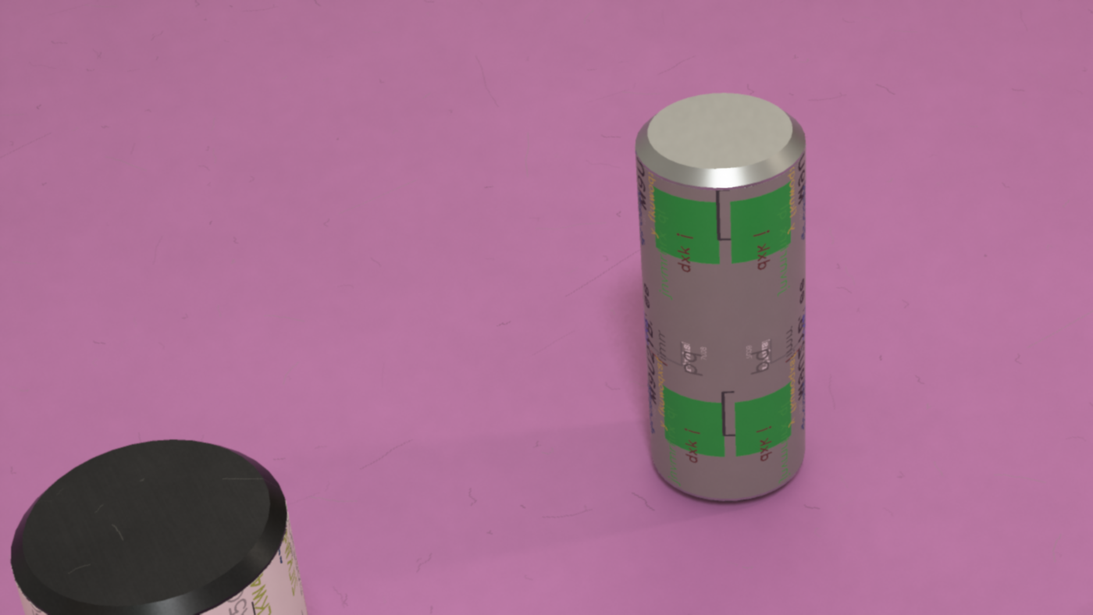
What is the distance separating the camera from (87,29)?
1.025 m

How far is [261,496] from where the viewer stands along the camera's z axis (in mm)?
567

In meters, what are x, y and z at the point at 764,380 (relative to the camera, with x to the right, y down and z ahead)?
(0.071, 0.024, 0.683)

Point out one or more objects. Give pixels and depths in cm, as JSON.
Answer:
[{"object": "can", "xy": [724, 293], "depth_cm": 66.0}]

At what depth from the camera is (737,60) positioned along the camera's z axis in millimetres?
956

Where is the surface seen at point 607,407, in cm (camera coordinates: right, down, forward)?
(2.2, 3.6, 76.2)

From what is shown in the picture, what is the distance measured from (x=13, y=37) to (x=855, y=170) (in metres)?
0.420

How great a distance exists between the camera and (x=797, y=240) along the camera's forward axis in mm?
663

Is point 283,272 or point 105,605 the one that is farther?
point 283,272

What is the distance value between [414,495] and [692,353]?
0.118 meters

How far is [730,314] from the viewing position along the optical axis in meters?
0.664

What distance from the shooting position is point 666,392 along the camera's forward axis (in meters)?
0.696

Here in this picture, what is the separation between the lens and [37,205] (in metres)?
0.899

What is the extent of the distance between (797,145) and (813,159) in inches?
9.41

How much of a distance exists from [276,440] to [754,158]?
0.221m

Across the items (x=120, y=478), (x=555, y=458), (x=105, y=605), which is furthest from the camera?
(x=555, y=458)

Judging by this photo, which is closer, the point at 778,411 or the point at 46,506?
the point at 46,506

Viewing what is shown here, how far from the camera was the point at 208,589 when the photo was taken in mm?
540
